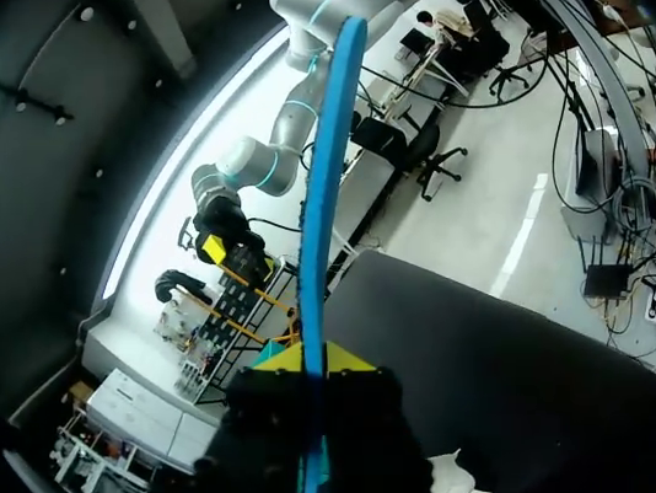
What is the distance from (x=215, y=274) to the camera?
9.867 ft

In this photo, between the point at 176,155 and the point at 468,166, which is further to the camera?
the point at 176,155

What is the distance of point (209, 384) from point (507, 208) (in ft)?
12.644

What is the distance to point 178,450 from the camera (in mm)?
1795

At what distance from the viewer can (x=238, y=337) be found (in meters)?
2.826

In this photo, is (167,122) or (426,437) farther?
(167,122)

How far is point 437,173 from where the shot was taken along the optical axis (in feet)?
8.040

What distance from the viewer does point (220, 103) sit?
2.588 metres

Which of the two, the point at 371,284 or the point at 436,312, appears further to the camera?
the point at 371,284

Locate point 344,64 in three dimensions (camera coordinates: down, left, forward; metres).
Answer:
(-0.053, -0.006, 0.062)

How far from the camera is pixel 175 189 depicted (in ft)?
9.194

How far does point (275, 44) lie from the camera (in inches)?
101.69

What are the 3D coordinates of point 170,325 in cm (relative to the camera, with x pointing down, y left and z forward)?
(107.5, 214.4, 294.9)

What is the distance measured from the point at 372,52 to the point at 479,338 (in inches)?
161.98

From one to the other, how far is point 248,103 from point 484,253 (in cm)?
305.4

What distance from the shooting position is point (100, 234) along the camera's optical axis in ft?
7.514

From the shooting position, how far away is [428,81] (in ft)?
10.369

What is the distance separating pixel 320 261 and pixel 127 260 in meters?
3.597

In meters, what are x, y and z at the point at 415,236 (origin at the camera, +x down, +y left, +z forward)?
(-0.090, -0.785, 2.224)

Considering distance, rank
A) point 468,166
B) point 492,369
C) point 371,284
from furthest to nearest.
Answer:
point 468,166, point 371,284, point 492,369

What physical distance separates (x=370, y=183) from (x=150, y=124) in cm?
292.6

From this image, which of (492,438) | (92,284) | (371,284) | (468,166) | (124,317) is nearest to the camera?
(492,438)

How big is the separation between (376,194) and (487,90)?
210.0cm
